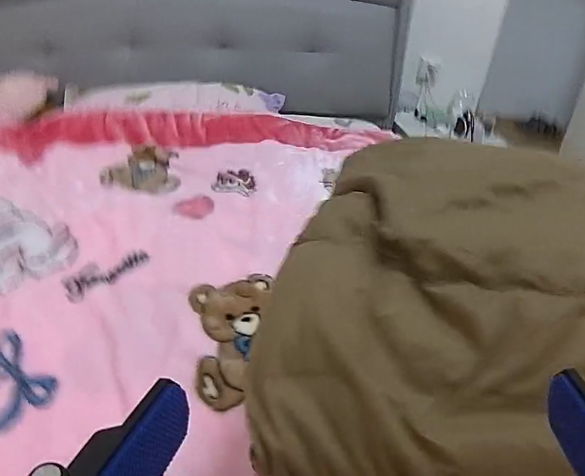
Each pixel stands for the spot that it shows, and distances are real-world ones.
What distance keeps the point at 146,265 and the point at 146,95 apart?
679 mm

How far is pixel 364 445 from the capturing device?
156 millimetres

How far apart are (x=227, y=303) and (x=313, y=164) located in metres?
0.490

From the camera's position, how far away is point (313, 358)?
0.181 m

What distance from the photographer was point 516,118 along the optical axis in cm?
266.7

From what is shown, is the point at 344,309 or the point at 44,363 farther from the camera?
the point at 44,363

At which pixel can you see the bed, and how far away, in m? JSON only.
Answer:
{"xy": [103, 237], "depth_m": 0.699}

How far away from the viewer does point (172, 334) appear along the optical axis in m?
0.541

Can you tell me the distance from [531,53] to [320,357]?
2938mm

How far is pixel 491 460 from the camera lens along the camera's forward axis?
0.447ft

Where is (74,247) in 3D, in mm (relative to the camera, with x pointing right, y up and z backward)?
(-362, -12, -670)

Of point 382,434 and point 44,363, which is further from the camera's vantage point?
point 44,363

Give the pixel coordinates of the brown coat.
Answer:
[521,324]

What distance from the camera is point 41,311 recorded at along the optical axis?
1.790 ft

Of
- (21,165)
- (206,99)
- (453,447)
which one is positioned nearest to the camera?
(453,447)

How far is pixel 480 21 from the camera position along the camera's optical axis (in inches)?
59.35

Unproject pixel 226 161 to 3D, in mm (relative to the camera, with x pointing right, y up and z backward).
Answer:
(-144, 162, -942)

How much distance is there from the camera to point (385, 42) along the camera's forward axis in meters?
1.370

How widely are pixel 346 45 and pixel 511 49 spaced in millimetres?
1691
